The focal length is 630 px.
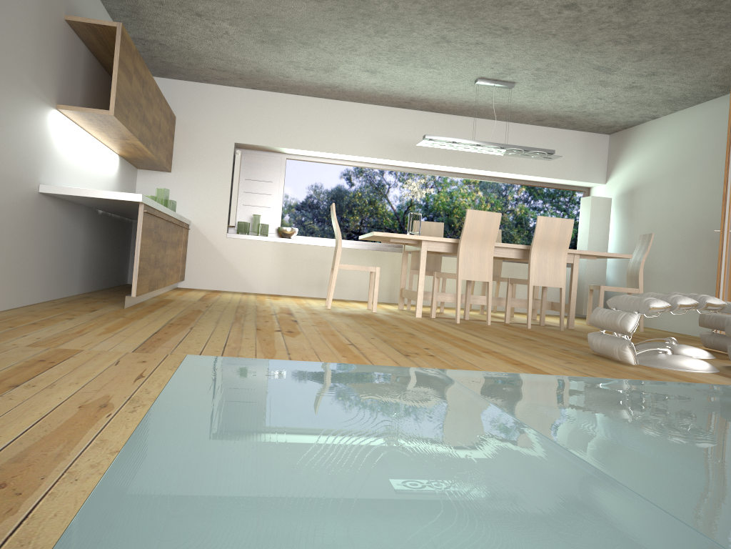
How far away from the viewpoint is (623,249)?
25.9 feet

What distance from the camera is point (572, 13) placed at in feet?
15.6

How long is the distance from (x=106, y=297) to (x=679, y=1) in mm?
4928

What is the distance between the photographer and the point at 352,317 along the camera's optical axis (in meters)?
5.28

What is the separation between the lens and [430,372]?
279cm

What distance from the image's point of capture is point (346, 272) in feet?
25.7

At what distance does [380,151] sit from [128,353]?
5.69 meters

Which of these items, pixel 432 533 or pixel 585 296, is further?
pixel 585 296

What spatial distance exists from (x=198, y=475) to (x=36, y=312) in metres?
3.05

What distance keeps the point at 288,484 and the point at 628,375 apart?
96.5 inches

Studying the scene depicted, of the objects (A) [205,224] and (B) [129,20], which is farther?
(A) [205,224]

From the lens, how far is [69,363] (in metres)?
2.30

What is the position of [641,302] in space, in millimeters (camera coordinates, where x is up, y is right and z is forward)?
(-272, 1593, 3653)

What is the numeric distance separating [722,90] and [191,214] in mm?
5839

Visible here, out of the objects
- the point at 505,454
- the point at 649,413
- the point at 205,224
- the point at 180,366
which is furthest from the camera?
the point at 205,224

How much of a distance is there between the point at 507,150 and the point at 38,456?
5776 millimetres

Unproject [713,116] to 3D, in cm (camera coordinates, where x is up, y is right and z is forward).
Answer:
(143, 358, 652)

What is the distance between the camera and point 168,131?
6979 mm

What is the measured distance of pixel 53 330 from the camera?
310 centimetres

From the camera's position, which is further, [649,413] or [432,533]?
[649,413]

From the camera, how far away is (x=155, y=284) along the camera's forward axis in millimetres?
5307

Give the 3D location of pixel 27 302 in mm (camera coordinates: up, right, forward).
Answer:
(-305, -2215, 4147)

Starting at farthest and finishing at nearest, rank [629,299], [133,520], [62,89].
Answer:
[62,89] > [629,299] > [133,520]
